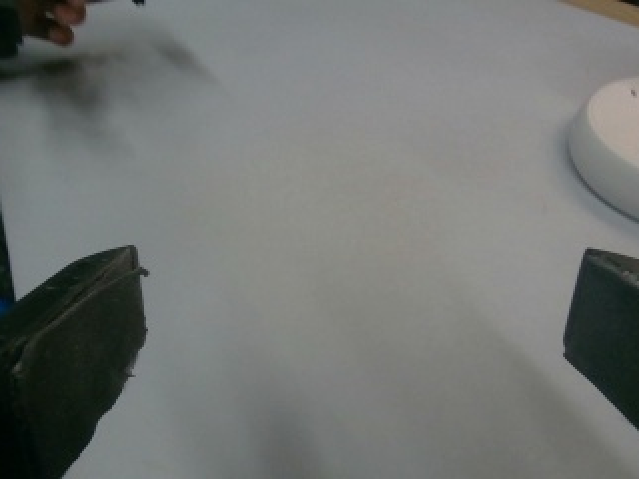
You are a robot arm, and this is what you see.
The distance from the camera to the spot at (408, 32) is 38.6 centimeters.
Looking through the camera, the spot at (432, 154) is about 26.8 centimeters away.
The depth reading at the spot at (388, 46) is 36.8 centimeters.
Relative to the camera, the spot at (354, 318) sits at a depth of 19.2 centimeters.
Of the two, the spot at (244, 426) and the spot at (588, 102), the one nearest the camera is the spot at (244, 426).
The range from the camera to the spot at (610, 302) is 8.0 centimeters.
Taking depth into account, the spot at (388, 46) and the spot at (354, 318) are 26.8 centimeters apart.
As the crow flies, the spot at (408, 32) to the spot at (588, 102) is 18.8 centimeters.
